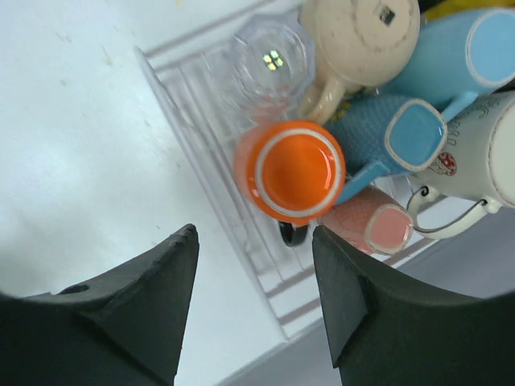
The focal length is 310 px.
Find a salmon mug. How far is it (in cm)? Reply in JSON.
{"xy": [371, 220], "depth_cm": 26.0}
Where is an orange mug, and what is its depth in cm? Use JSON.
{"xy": [288, 164], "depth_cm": 24.4}
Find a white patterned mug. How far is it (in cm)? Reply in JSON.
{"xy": [472, 169], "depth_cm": 26.0}
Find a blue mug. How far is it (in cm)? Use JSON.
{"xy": [462, 60], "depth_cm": 23.8}
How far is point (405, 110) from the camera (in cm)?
23.3
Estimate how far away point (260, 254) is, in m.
0.39
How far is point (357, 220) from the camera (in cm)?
26.7
